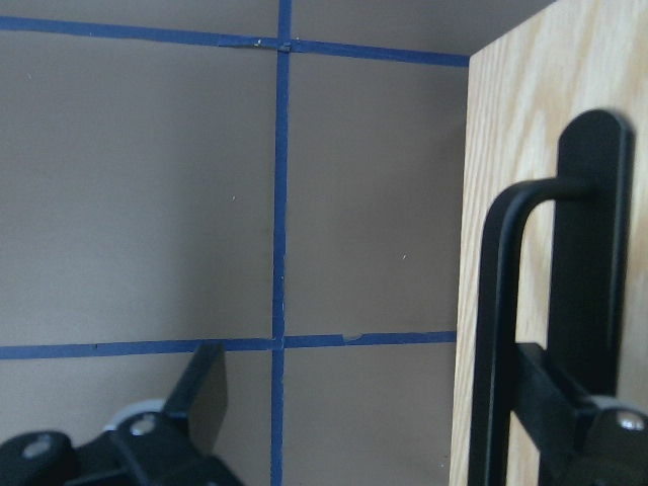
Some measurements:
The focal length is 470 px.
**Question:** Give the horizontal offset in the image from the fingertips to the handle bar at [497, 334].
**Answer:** Right by 3.7 cm

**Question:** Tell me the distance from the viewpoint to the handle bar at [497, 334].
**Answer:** 13.9 cm

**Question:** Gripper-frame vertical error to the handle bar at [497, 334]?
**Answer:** Up by 1.5 cm

